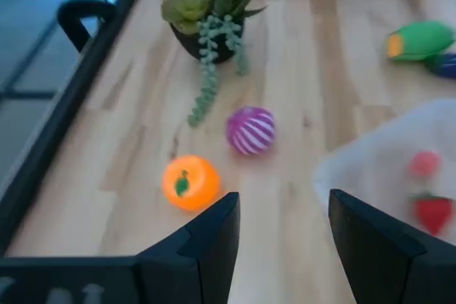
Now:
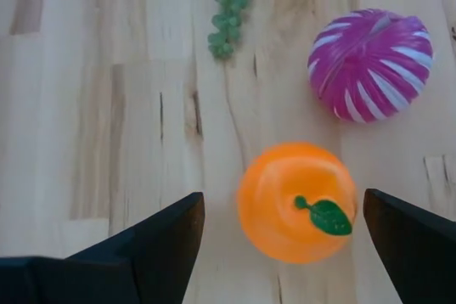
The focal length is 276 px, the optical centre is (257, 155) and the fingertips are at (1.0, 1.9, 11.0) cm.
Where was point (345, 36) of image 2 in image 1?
[234, 114]
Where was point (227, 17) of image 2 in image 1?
[198, 109]
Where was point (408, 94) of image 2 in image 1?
[262, 141]
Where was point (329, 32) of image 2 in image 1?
[232, 113]
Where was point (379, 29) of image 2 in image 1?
[246, 112]
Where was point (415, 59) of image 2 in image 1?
[261, 125]
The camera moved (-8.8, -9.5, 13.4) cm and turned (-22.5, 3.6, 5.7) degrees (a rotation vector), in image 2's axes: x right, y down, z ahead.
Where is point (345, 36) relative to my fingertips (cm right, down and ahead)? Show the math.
Match in image 1: (234, 114)
Lens distortion: small
Without the rotation = (234, 114) rotated by (22.5, -3.6, -5.7) degrees = (201, -7)
Disparity in x = 201 - 345 = -144 px
Pixels from centre = 201 - 257 = -56 px
Depth = (focal length * move right - pixels from centre * move ahead) / disparity = (276 * (-8.8) - (-56) * 13.4) / (-144) = (-2428.8 - (-750.4)) / (-144) = -1678.4 / (-144) = 11.7 cm
Right of the camera = (x - centre x) * depth / focal length = (345 - 257) * 11.7 / 276 = 3.7 cm
Down from the camera = (y - centre y) * depth / focal length = (36 - 155) * 11.7 / 276 = -5.0 cm
Offset = (right, down, depth) - fingertips = (3.7, -5.0, 11.7) - (1.0, 1.9, 11.0) = (2.7, -6.9, 0.7) cm
Between the fingers? no
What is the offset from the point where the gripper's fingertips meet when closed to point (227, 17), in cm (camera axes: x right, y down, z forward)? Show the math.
Match in image 1: (198, 109)
Lens distortion: small
Without the rotation = (198, 109) rotated by (22.5, -3.6, -5.7) degrees = (157, -10)
Disparity in x = 157 - 227 = -70 px
Pixels from centre = 157 - 257 = -100 px
Depth = (focal length * move right - pixels from centre * move ahead) / disparity = (276 * (-8.8) - (-100) * 13.4) / (-70) = (-2428.8 - (-1340)) / (-70) = -1088.8 / (-70) = 15.6 cm
Right of the camera = (x - centre x) * depth / focal length = (227 - 257) * 15.6 / 276 = -1.7 cm
Down from the camera = (y - centre y) * depth / focal length = (17 - 155) * 15.6 / 276 = -7.8 cm
Offset = (right, down, depth) - fingertips = (-1.7, -7.8, 15.6) - (1.0, 1.9, 11.0) = (-2.7, -9.7, 4.6) cm
Between the fingers? no
